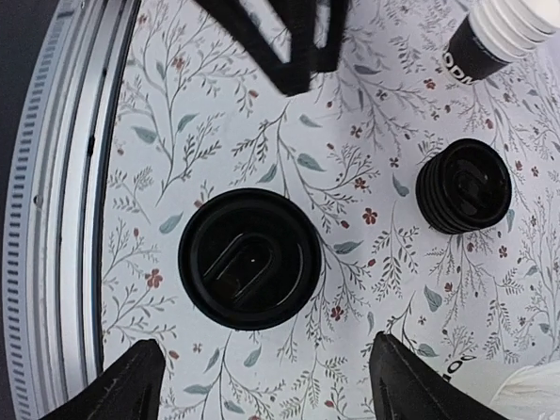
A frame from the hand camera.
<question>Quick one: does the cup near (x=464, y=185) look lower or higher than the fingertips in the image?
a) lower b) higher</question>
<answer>b)</answer>
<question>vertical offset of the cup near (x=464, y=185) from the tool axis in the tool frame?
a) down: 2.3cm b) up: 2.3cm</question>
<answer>a)</answer>
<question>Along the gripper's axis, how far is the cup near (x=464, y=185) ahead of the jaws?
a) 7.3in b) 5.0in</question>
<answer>a)</answer>
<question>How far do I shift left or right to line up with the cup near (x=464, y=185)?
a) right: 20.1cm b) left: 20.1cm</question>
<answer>a)</answer>
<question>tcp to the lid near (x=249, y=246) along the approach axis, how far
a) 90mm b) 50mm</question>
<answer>a)</answer>
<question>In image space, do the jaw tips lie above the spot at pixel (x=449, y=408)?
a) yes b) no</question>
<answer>a)</answer>
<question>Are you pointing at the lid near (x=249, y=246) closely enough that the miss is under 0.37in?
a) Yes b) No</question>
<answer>b)</answer>
